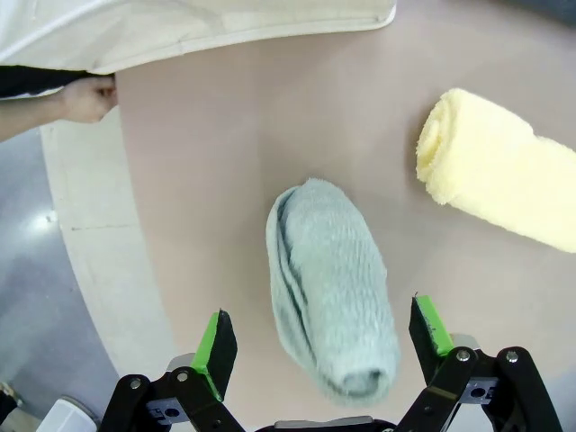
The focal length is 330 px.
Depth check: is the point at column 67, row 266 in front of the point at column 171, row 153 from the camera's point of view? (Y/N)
N

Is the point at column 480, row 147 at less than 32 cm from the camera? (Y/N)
Y

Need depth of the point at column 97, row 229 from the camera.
129.8 cm

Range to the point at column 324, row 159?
26.3 cm

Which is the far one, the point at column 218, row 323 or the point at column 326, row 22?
the point at column 326, row 22

